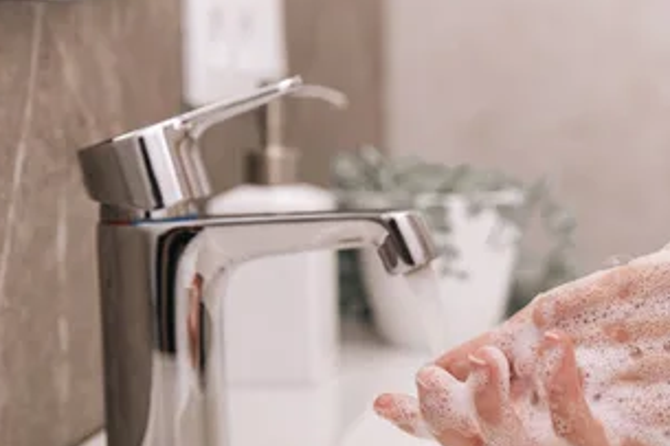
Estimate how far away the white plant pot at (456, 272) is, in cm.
104.9
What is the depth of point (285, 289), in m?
0.883
